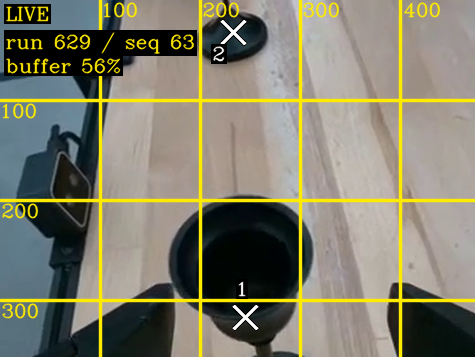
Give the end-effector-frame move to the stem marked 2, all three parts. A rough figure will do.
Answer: Left 0.01 m, up 0.08 m, forward 0.36 m.
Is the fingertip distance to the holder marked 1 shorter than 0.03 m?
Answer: Yes.
